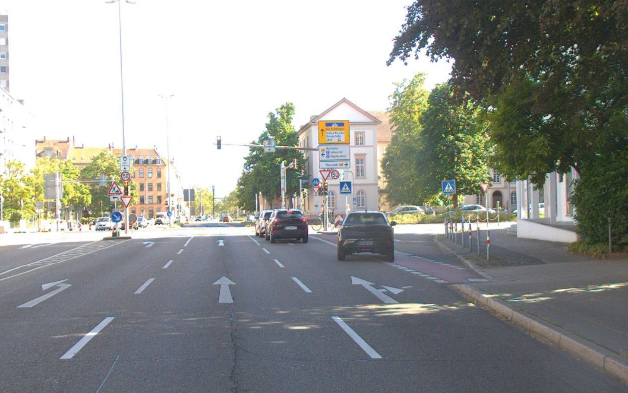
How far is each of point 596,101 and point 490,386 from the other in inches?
619

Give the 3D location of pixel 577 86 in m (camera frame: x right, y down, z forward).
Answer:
(6.30, -2.50, 17.02)

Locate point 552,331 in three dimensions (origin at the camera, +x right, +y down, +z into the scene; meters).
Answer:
(2.95, 1.60, 8.76)

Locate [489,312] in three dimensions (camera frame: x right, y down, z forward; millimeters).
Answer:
(2708, 1717, 10864)

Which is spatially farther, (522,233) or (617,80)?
(522,233)

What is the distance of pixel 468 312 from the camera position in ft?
35.7

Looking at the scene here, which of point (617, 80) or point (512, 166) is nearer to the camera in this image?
point (617, 80)

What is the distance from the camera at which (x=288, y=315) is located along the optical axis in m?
10.4

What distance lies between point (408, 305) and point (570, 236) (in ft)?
53.4

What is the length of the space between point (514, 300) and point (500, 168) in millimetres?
13837

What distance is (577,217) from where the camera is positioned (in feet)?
70.2

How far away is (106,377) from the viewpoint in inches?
255

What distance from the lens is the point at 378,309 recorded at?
11135mm

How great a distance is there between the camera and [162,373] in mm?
6669

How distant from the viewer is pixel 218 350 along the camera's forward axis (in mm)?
7650

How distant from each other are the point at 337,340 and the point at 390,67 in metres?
6.37

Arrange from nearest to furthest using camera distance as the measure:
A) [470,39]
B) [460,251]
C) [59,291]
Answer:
[470,39], [59,291], [460,251]

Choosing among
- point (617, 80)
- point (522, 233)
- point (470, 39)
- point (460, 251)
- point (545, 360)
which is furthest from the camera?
point (522, 233)

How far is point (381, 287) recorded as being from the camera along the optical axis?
47.5 feet

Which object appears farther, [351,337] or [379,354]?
[351,337]

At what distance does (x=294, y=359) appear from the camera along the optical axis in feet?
24.0

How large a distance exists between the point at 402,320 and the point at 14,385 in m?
5.48

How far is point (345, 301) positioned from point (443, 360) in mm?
4707
